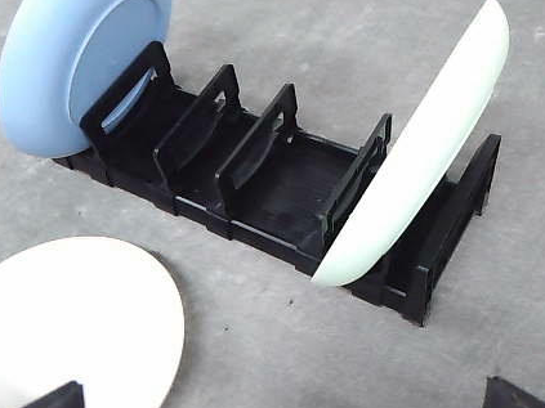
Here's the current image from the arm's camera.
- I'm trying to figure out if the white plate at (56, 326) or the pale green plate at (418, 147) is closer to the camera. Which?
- The pale green plate
